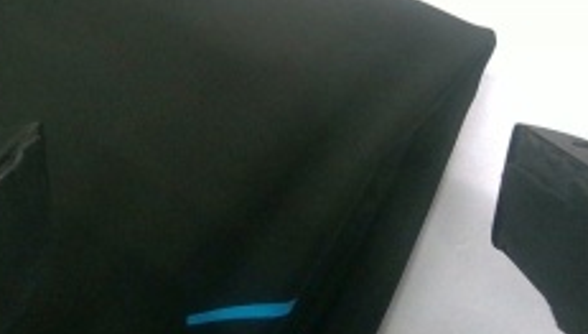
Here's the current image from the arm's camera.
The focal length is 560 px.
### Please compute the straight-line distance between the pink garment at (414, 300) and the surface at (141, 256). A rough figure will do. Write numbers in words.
can't see any pink garment

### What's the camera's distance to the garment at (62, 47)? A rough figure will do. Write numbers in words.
fourteen centimetres

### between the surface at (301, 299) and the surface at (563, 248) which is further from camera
the surface at (301, 299)

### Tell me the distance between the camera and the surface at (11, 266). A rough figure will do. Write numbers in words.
eight centimetres

